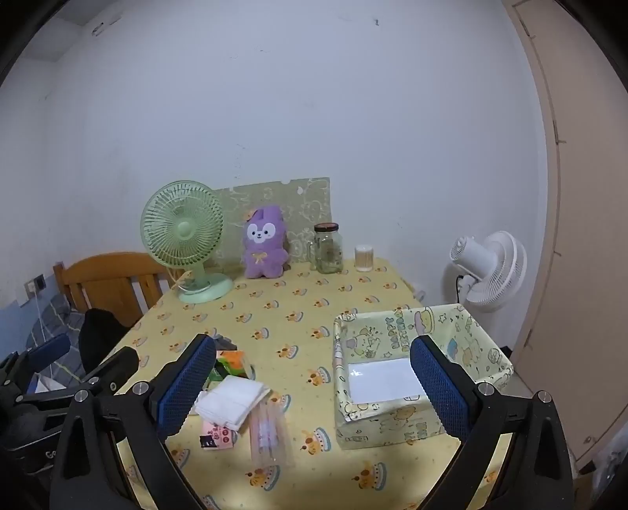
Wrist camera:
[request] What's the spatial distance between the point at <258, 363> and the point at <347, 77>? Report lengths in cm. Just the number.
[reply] 83.9
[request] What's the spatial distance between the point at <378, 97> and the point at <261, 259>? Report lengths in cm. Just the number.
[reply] 64.9
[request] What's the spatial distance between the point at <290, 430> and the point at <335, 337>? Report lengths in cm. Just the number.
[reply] 13.6
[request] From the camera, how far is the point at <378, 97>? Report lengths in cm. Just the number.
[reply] 62.5
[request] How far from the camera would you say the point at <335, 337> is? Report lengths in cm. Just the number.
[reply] 27.9
